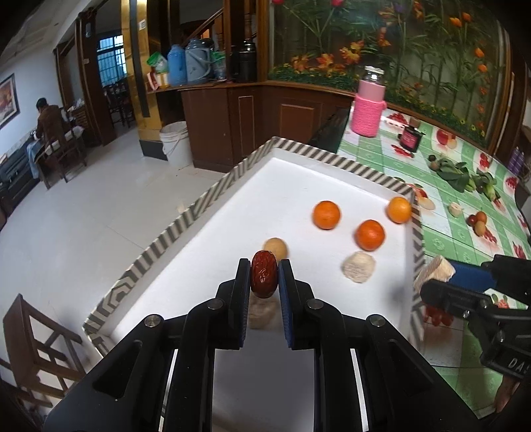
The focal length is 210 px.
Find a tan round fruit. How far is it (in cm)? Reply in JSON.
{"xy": [275, 245], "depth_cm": 17.3}
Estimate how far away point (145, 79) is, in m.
1.257
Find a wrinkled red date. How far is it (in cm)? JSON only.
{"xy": [264, 278], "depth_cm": 11.0}
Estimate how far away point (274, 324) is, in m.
0.144
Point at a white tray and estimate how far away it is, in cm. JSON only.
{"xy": [268, 197], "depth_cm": 24.6}
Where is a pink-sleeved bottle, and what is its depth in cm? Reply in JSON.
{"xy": [369, 105], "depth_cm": 38.9}
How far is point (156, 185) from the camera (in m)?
1.542
